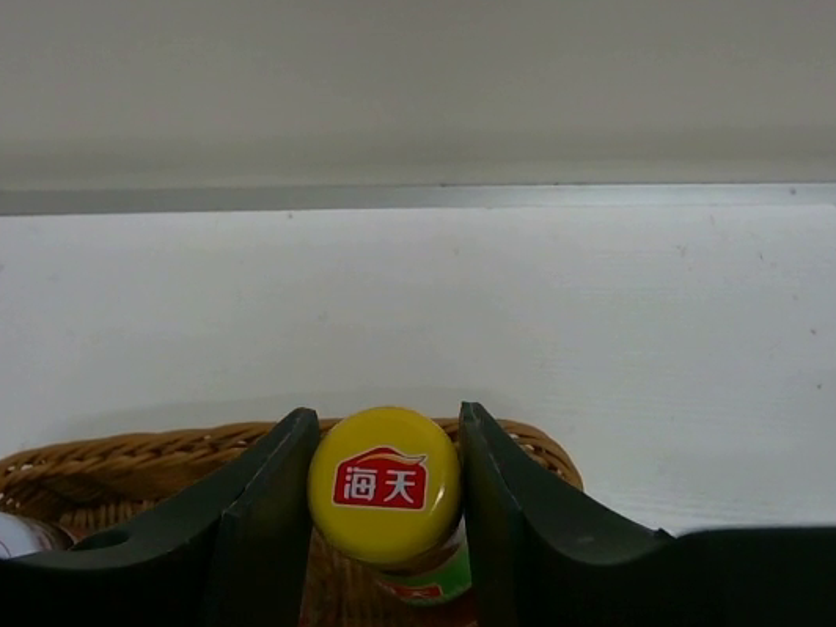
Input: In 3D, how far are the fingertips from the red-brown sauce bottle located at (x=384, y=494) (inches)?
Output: 1.4
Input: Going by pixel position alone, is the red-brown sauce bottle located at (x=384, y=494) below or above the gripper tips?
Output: below
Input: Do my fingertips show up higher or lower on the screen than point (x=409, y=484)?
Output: higher
